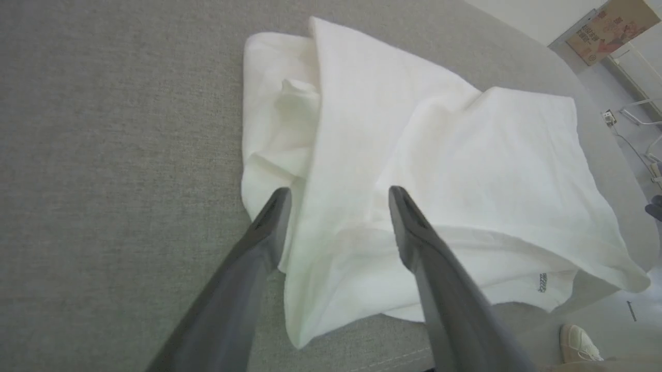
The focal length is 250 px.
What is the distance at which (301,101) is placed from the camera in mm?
156

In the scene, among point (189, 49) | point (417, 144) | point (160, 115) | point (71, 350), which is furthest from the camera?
point (417, 144)

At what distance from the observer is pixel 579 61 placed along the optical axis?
201.5 centimetres

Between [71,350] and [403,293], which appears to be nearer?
[71,350]

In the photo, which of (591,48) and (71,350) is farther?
(591,48)

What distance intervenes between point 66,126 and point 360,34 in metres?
0.197

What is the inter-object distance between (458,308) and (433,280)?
0.039 ft

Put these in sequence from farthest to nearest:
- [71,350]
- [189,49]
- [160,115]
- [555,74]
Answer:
1. [555,74]
2. [189,49]
3. [160,115]
4. [71,350]

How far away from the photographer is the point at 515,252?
23.0 centimetres

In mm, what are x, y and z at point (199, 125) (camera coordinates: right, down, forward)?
(-77, -31, 150)

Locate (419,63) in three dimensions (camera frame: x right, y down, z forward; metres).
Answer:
(0.081, -0.103, 0.228)

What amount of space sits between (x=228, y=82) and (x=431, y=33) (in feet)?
0.773

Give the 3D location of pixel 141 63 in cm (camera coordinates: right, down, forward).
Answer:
(-11.4, -6.9, 15.1)

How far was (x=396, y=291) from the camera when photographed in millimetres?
168

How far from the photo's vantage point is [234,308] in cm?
6.3

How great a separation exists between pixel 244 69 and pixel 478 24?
13.91 inches

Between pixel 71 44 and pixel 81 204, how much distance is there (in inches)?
3.87

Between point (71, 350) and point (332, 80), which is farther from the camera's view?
point (332, 80)

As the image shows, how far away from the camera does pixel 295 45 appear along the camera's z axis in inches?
7.22

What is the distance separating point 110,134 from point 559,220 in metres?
0.382

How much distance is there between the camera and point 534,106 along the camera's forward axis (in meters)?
0.290

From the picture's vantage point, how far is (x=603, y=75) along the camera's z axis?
84.30 inches

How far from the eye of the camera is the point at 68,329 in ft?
0.327
